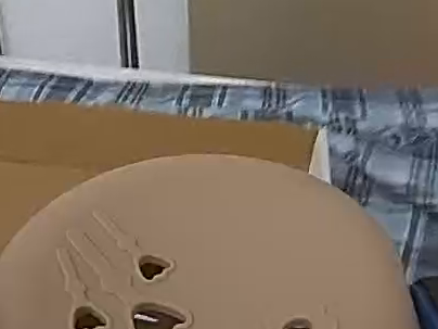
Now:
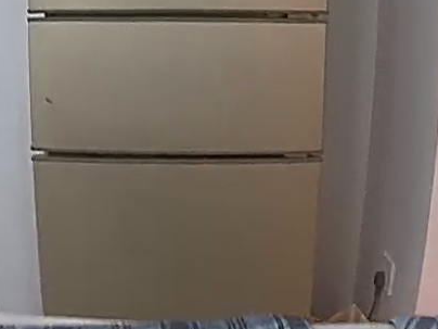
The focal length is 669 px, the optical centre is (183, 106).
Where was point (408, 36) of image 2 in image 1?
out of view
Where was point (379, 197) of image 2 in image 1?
out of view
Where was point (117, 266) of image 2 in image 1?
[272, 39]
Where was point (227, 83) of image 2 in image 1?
out of view
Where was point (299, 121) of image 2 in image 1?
out of view
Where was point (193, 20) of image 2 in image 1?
out of view
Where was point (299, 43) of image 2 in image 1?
out of view
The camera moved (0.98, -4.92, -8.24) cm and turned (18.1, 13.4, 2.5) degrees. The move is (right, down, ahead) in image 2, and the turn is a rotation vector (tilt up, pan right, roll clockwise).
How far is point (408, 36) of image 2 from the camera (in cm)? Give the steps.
Same point in image 1: out of view, so can't triangulate
Depth ≈ 144.0 cm
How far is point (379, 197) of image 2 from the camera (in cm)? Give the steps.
Same point in image 1: out of view, so can't triangulate
Depth ≈ 162.0 cm
